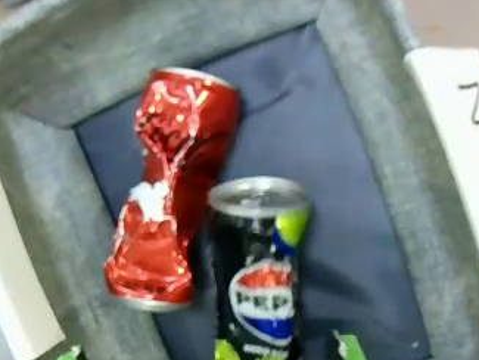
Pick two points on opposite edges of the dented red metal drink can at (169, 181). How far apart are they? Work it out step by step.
Real size ≈ 12.6 cm
Endpoints: (138, 302), (199, 73)
Size in pixels = √((199 - 138)² + (302 - 73)²) = 237 px
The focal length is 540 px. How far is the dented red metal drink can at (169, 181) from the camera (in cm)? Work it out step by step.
Depth = focal length · real size / size in pixels = 540 · 12.6 / 237 = 28.7 cm
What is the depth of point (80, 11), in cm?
24.3
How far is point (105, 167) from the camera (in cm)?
33.3
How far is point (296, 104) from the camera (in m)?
0.295
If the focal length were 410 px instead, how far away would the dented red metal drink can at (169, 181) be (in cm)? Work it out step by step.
Depth = focal length · real size / size in pixels = 410 · 12.6 / 237 = 21.8 cm
